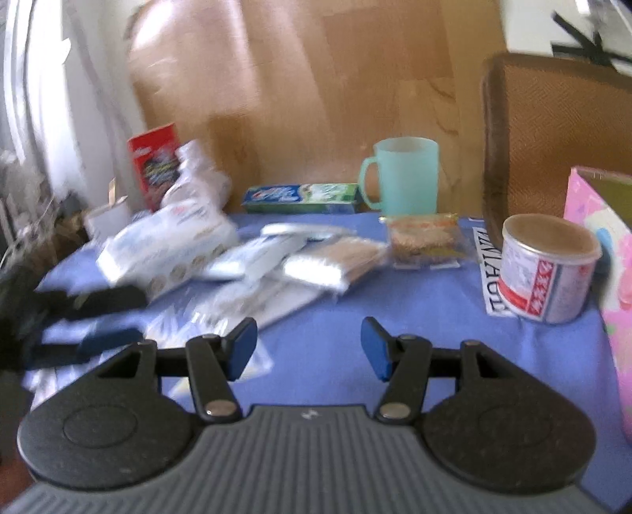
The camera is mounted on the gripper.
Does the spot at pixel (x=491, y=325) appear closer to the camera than the snack packet at (x=424, y=237) in this picture? (yes/no)
Answer: Yes
From where this photo was taken, how far away is the green cup at (x=403, y=174)? Tell me briefly.
Answer: Approximately 33 cm.
For the log: distance between the snack packet at (x=424, y=237) and the green cup at (x=403, y=174)? Tell me briefly.
Answer: Approximately 11 cm.
From where this photo was taken, how far away is the spot at pixel (x=467, y=46)? Tell me briefly.
Answer: About 28 cm from the camera.
i need the depth for the tin can at (x=549, y=269)
Tell me briefly.
Answer: 14 cm or so.
How far away does the spot at pixel (x=205, y=282) sit from the point where this was shot? Answer in a sentence.
Answer: The spot at pixel (x=205, y=282) sits about 30 cm away.
Not the pixel distance, the real one: how far is the spot at pixel (x=409, y=91) from the tin can at (x=549, y=269)? Tell me briefly.
Answer: 33 cm or so.
I want to know how far the spot at pixel (x=409, y=91) is from the camera. Tell me briefly.
Answer: About 36 cm from the camera.
